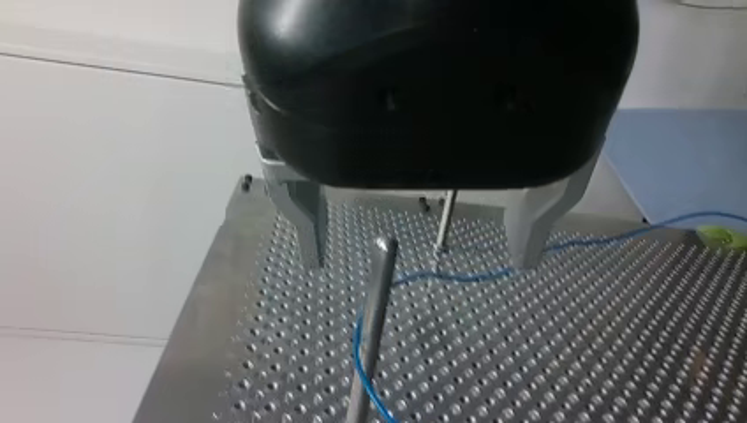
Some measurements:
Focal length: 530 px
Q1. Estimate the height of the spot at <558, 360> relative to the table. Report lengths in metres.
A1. 0.000

